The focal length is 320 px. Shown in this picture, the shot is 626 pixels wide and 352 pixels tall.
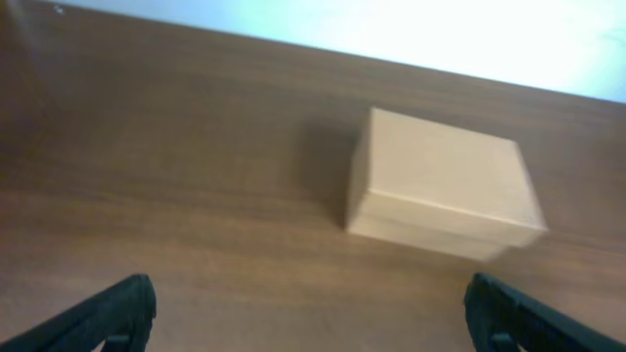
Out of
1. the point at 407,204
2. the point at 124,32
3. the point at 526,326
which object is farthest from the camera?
the point at 124,32

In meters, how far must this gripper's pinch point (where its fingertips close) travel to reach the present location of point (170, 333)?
0.282

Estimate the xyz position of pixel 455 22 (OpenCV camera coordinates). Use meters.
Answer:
(0.275, -0.302, 0.614)

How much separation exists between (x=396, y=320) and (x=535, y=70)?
650mm

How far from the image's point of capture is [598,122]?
0.679m

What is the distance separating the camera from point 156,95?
1.649 feet

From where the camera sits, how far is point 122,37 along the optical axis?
0.578 m

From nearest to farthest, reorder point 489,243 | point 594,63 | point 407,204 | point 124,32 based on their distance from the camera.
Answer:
point 407,204, point 489,243, point 124,32, point 594,63

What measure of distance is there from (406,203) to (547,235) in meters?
0.286

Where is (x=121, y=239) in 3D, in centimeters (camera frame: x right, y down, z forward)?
(-21.7, 7.0, 35.6)

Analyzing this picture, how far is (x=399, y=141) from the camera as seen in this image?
1.242ft

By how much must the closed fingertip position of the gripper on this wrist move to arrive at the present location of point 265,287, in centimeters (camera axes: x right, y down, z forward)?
(-5.3, 8.9, 25.5)

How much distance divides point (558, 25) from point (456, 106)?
0.249 meters

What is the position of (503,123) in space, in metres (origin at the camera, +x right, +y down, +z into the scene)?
(0.370, -0.104, 0.617)

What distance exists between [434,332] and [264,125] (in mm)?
365

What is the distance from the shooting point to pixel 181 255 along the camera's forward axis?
1.171 ft

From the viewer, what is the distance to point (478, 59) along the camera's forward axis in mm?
674

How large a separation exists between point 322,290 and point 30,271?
0.992ft

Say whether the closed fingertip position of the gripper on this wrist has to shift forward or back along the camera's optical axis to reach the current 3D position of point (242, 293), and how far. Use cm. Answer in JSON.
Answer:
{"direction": "forward", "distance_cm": 24.8}

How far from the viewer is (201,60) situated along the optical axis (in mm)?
576

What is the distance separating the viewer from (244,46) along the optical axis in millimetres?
625

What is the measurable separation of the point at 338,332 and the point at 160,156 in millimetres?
320

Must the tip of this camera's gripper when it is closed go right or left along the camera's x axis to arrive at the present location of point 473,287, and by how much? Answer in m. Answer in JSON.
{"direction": "right", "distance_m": 0.048}

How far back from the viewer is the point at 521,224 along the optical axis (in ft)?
1.095

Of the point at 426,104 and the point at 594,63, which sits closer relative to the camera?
the point at 426,104

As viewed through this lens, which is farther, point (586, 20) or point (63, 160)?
point (586, 20)

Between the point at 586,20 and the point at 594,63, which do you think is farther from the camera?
the point at 594,63
